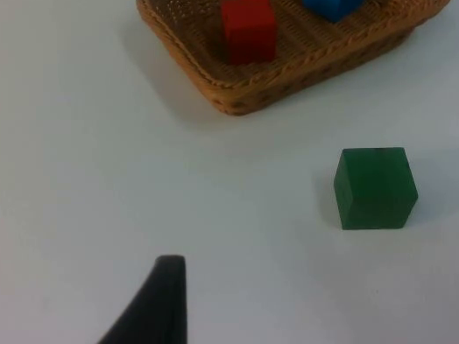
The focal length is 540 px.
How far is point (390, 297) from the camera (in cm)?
41.2
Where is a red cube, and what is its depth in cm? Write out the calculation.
Location: (248, 16)
Opposite edges: (225, 32), (275, 26)
Span in the image = sqrt((275 - 225)^2 + (32 - 26)^2) = 50 px
Real span ≈ 5.0 cm
Distance = focal length * real span / span in the image = 540 * 5.0 / 50 = 54.0 cm
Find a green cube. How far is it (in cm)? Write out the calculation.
Location: (377, 195)
Opposite edges: (335, 189), (415, 187)
Span in the image = sqrt((415 - 335)^2 + (189 - 187)^2) = 80 px
Real span ≈ 6.6 cm
Distance = focal length * real span / span in the image = 540 * 6.6 / 80 = 44.5 cm
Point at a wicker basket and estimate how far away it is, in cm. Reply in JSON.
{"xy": [178, 4], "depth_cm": 59.6}
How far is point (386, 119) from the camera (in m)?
0.527
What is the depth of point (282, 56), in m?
0.576
